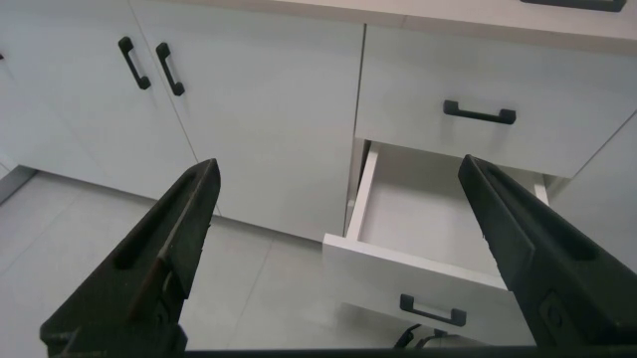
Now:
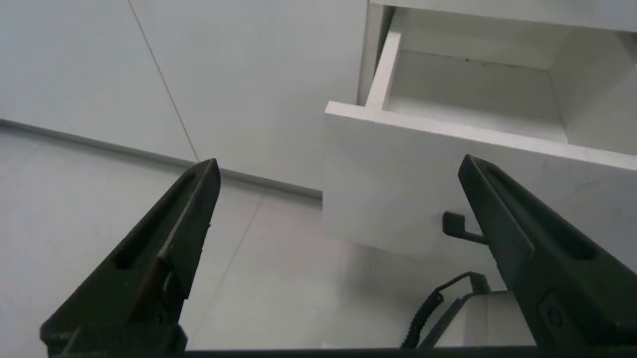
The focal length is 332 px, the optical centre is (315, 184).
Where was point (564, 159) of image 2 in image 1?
[465, 280]
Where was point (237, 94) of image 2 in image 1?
[256, 178]
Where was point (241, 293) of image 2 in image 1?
[257, 325]
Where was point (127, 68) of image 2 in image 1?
[170, 154]
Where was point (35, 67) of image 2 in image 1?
[93, 147]
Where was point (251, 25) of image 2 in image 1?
[269, 140]
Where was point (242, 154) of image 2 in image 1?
[257, 214]
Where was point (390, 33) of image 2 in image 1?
[371, 153]
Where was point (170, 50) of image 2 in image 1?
[206, 147]
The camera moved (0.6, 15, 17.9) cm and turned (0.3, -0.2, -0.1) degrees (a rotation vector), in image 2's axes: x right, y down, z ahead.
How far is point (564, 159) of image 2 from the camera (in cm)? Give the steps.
Match in image 1: (465, 280)
Lens distortion: small
Without the rotation = (465, 280) rotated by (-0.3, 0.2, 0.1) degrees = (466, 282)
Shift in y = 282 - 159 = 123 px
Pixels from centre = 282 - 184 = 98 px
Depth = (focal length · move down - pixels from centre · move ahead) / shift = (332 · 15 - 98 · 17.9) / 123 = (4980 - 1754.2) / 123 = 3225.8 / 123 = 26.2 cm
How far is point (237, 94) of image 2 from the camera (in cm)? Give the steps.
Match in image 1: (256, 178)
Lens distortion: small
Without the rotation = (256, 178) rotated by (-0.3, 0.2, 0.1) degrees = (257, 180)
Shift in y = 180 - 94 = 86 px
Pixels from centre = 180 - 184 = -4 px
Depth = (focal length · move down - pixels from centre · move ahead) / shift = (332 · 15 - (-4) · 17.9) / 86 = (4980 - (-71.6)) / 86 = 5051.6 / 86 = 58.7 cm
